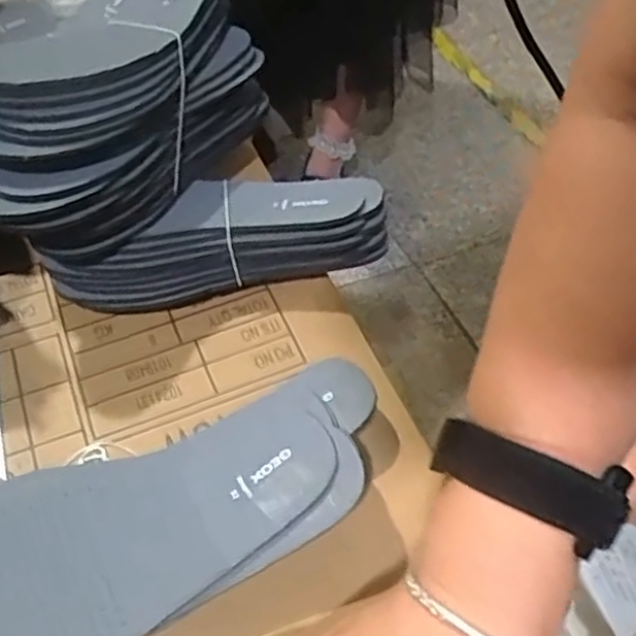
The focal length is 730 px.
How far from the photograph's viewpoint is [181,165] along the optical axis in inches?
19.22

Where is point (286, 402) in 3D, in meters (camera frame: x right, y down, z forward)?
(-0.018, 0.047, 0.407)

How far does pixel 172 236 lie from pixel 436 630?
285 millimetres

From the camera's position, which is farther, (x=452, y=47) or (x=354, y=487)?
(x=452, y=47)

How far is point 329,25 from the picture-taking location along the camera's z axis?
1.118 meters

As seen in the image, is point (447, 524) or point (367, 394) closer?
point (447, 524)

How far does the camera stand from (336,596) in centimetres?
37.1

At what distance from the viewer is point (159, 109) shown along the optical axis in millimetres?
443

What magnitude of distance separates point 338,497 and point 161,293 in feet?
0.632

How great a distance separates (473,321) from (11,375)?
3.031 feet

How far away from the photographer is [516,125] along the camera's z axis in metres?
1.595

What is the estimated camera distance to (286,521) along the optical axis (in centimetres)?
35.0

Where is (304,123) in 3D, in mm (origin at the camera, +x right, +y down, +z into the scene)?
(-25, -350, 1310)

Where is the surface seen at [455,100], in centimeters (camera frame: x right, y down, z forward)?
(31.1, -49.6, 168.2)

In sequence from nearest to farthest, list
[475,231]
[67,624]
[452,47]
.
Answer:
[67,624], [475,231], [452,47]

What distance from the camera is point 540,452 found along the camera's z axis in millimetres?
259

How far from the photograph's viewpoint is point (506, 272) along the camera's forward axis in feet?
0.939

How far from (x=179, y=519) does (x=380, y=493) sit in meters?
0.111

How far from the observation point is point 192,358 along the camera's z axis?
46.1 centimetres

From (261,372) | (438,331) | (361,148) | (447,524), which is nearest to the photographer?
(447,524)

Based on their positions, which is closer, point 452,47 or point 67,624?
point 67,624

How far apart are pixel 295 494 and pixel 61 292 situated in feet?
0.712

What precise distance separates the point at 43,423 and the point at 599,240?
32.8cm
